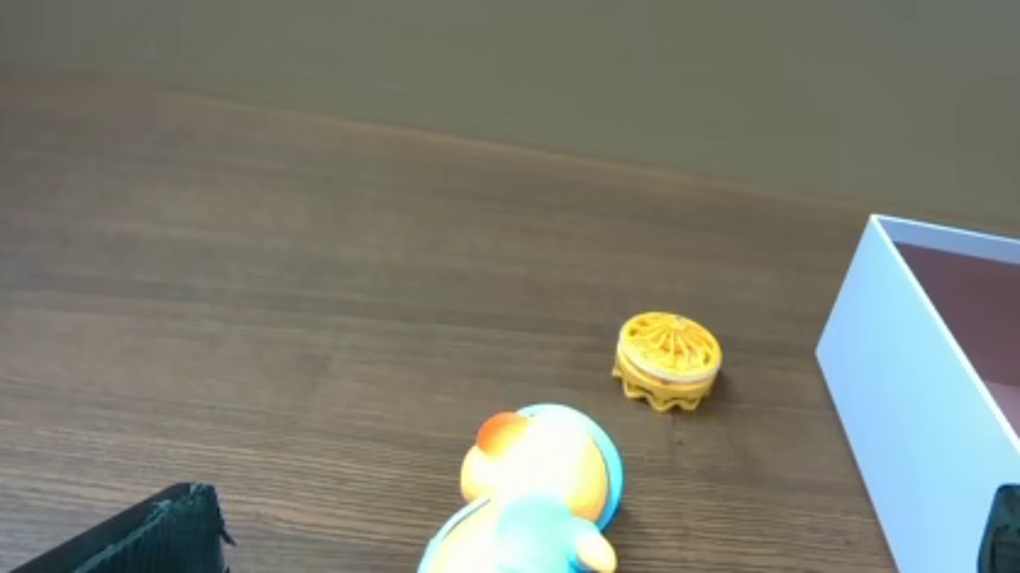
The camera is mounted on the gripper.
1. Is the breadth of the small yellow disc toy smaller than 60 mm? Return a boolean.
True
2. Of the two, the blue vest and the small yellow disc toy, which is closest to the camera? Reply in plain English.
The blue vest is closer.
